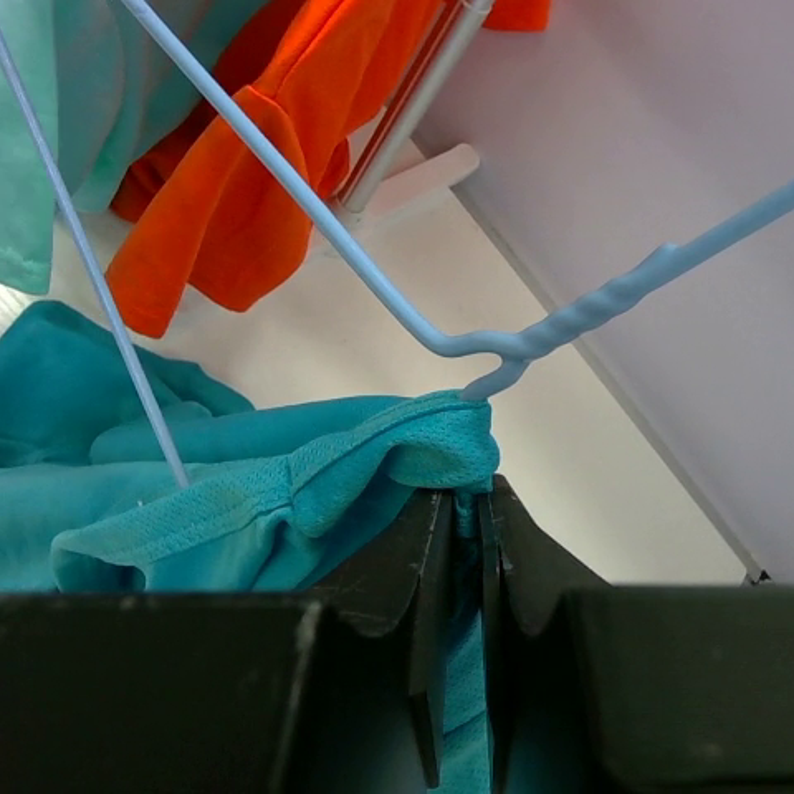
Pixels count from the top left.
With respect to the fingers, the orange garment at (x=222, y=230) is located on the left.
The side-to-side move that centers the gripper on the mint garment at (x=108, y=91) is 16.0 centimetres left.
The distance between the camera and the orange garment at (x=222, y=230) comes out to 32.3 centimetres.
The fingertips would come level with the mint garment at (x=108, y=91) after a forward move of 20.6 centimetres.
